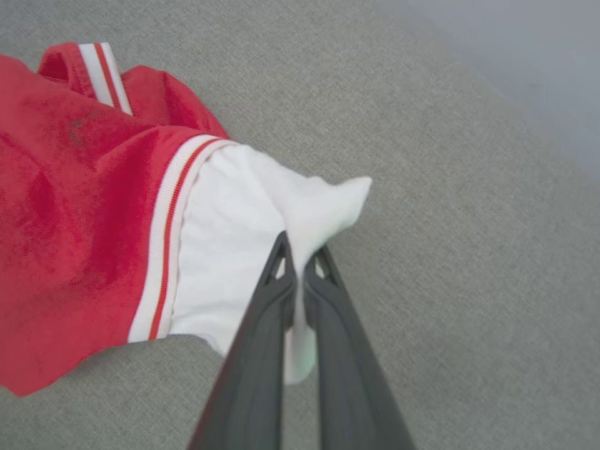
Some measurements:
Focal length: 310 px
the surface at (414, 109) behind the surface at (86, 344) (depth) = 0.09 m
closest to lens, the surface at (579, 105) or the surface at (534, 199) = The surface at (534, 199)
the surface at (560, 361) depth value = 0.21 m
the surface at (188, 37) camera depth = 0.22 m
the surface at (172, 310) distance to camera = 0.15 m
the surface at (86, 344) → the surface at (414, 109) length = 0.27 m
